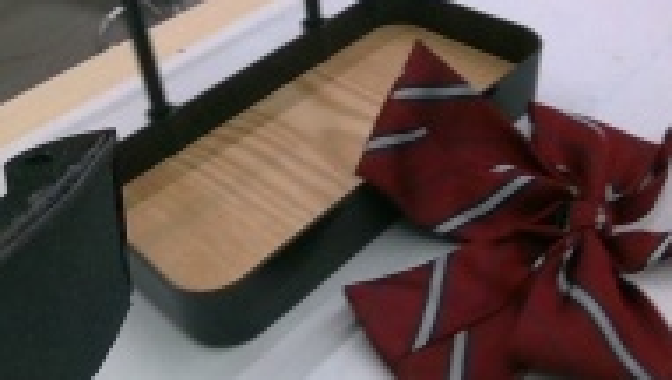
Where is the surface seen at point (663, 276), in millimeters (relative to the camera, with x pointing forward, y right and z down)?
(268, 115, 30)

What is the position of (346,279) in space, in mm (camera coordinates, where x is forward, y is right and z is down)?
(283, 4, 32)

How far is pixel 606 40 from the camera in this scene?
0.38 metres

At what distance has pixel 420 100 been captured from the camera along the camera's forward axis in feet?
0.93

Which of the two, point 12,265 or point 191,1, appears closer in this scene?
point 12,265

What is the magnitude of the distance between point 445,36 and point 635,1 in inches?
4.50

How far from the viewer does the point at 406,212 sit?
30.4 cm

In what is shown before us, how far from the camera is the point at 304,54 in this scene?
1.197 ft

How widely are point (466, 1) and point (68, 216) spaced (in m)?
0.38

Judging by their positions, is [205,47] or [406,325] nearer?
[406,325]

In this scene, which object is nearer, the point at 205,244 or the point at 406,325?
the point at 406,325

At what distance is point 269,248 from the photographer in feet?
0.94

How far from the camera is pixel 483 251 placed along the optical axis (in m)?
0.28

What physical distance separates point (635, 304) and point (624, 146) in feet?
0.27

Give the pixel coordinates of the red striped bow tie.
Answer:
[533,226]

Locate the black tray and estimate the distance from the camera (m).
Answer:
[304,153], 0.327 m

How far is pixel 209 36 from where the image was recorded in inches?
16.79

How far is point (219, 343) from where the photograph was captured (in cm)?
26.5

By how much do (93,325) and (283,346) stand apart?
0.18 metres
